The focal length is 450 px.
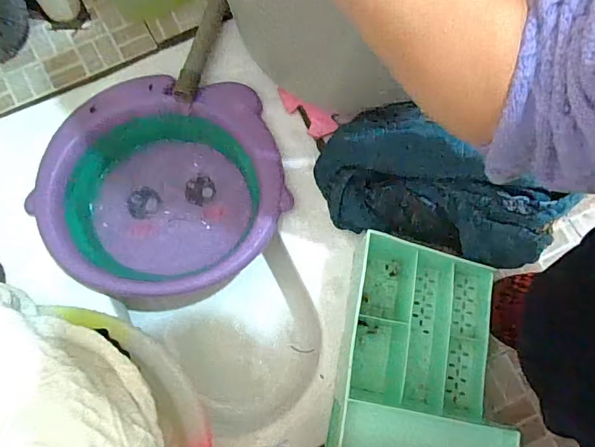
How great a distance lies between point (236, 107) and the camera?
1.970 ft

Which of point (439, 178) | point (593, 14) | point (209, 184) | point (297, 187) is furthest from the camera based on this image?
point (209, 184)

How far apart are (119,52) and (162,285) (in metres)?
0.336

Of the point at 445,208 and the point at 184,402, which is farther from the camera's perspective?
the point at 445,208

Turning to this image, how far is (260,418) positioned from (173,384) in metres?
0.157

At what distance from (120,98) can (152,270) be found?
23.4cm

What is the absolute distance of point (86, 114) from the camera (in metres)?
0.594

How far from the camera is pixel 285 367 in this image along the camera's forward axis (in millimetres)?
613

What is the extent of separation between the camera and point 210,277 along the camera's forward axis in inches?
21.06

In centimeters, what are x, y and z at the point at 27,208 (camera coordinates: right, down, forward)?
(-34.3, -1.9, 56.7)

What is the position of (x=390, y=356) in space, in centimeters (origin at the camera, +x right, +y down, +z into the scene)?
(11.2, 16.1, 54.0)

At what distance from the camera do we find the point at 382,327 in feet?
1.796

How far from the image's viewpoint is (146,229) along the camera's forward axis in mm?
623

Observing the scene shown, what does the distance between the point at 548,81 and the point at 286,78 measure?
1.205ft

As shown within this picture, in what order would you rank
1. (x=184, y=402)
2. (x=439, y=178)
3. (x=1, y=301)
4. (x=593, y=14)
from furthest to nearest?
(x=439, y=178) → (x=184, y=402) → (x=1, y=301) → (x=593, y=14)

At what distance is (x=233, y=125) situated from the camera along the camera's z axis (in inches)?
23.22

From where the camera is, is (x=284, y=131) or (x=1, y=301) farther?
(x=284, y=131)

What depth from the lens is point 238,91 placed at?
60.6 cm

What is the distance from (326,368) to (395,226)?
0.188 metres

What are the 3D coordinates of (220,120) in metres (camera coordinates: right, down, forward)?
(-0.103, -0.137, 0.594)

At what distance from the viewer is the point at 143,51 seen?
0.622 meters

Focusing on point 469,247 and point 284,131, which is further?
point 284,131

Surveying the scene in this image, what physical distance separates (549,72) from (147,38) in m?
0.546
